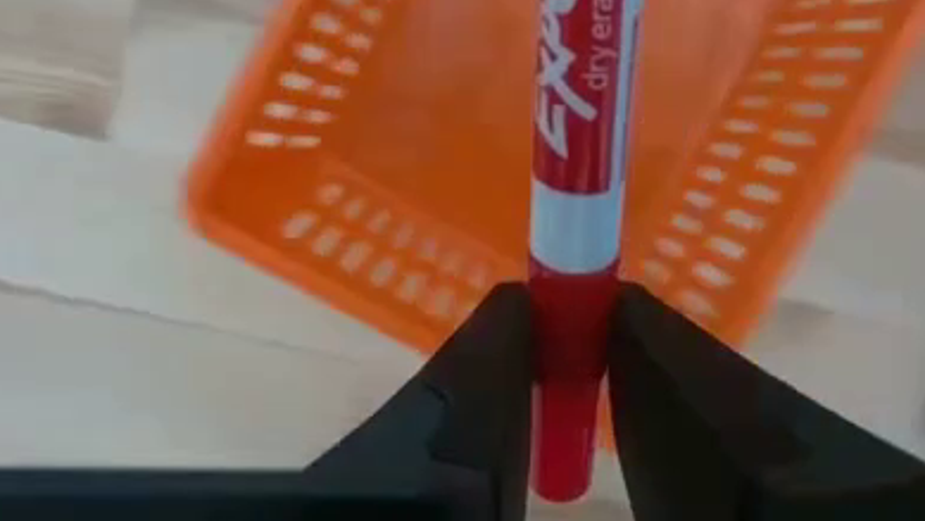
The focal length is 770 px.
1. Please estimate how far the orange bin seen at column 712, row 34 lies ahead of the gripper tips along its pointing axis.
11.0 centimeters
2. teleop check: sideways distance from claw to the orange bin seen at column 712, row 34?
Right: 4.8 centimeters
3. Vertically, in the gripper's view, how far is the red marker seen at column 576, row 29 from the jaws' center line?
Up: 4.1 centimeters
